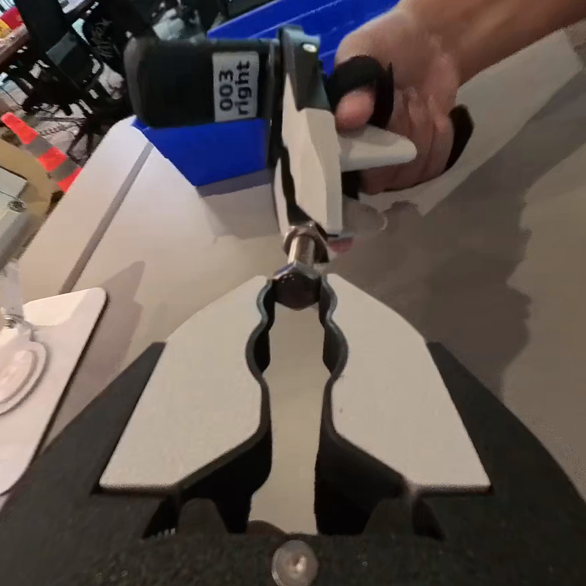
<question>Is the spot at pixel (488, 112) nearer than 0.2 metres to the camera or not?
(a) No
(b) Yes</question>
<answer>a</answer>
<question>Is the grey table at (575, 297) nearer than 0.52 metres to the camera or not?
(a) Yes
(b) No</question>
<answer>a</answer>
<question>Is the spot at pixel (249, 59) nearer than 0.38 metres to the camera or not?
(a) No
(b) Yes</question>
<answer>b</answer>
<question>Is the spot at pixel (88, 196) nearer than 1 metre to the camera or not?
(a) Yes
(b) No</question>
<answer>a</answer>
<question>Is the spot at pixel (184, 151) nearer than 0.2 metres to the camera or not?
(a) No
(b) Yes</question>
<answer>a</answer>
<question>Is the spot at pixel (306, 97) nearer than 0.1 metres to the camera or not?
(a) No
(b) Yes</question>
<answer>a</answer>
